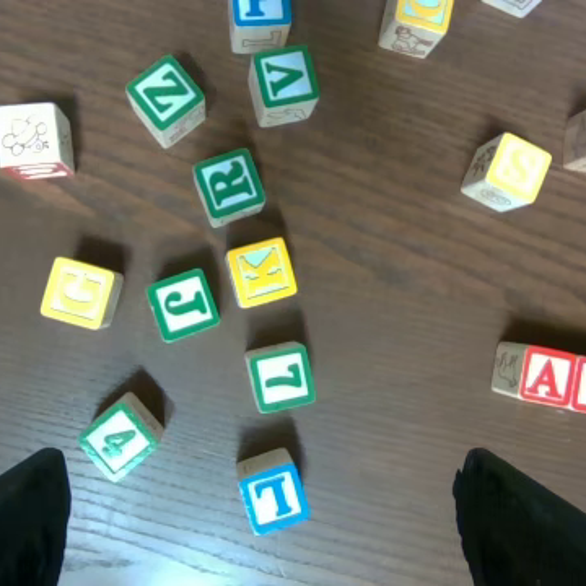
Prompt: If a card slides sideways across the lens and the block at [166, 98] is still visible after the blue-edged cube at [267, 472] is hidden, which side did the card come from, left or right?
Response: right

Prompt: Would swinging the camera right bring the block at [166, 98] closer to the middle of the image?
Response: no

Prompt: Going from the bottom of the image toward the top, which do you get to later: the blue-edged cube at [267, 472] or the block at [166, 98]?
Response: the block

